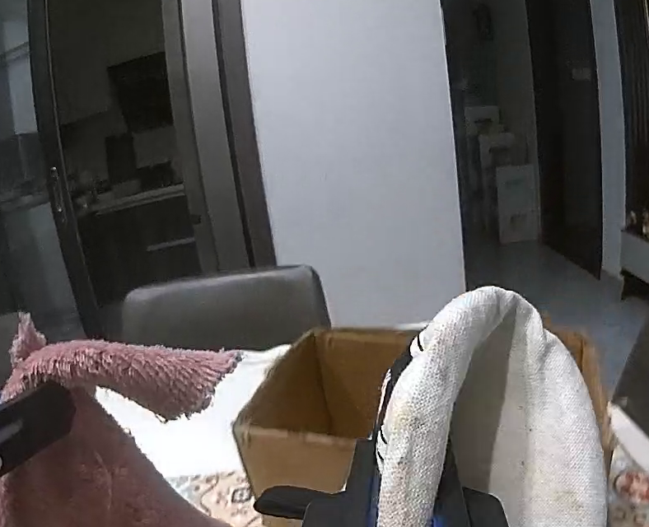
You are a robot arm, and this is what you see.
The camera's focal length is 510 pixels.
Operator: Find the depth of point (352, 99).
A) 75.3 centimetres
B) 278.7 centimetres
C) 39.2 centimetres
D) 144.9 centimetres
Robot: D
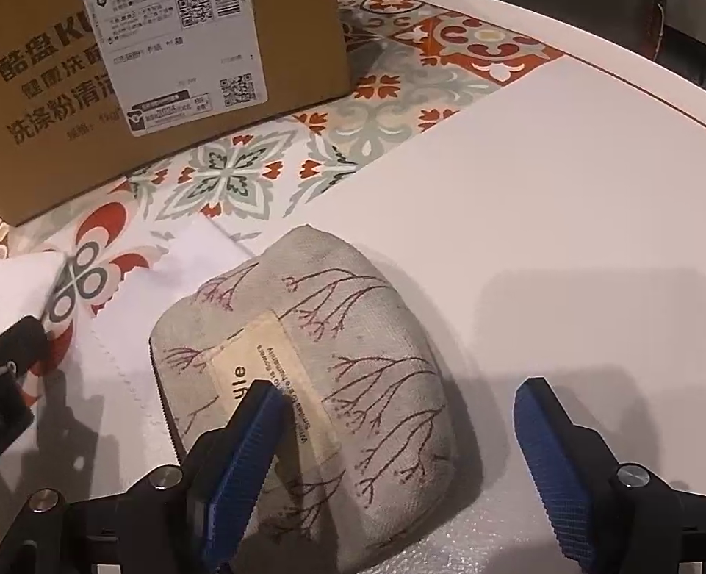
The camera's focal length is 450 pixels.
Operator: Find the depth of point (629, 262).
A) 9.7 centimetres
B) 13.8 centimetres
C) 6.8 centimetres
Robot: B
